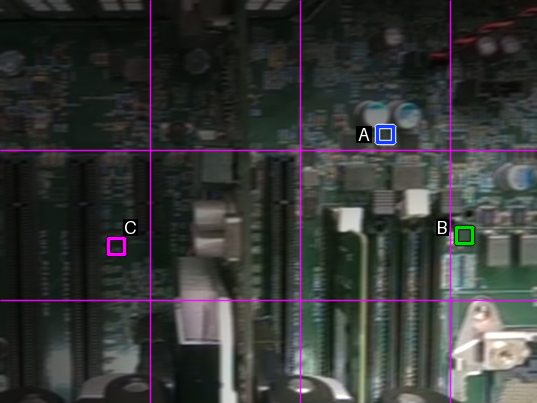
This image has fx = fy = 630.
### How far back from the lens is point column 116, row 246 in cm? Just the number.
19.7

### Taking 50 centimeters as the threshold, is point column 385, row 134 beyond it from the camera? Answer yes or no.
no

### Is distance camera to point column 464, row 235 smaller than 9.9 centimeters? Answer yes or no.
no

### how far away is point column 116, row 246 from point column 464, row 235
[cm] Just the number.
11.3

